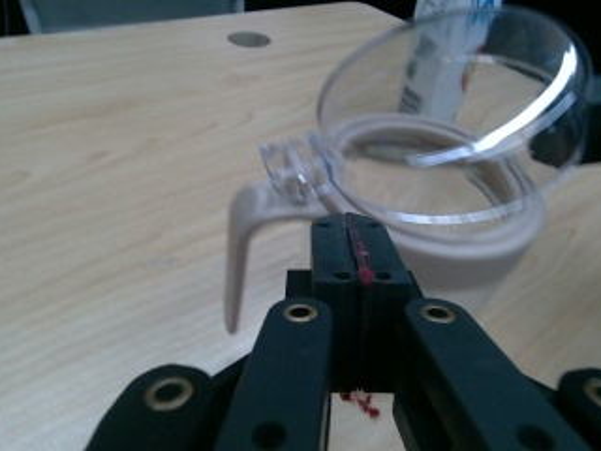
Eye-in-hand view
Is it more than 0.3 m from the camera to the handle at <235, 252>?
No.

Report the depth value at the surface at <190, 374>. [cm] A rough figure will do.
About 6 cm.

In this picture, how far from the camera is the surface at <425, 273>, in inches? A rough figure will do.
About 4 in.

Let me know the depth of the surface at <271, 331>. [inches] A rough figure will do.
About 3 in.

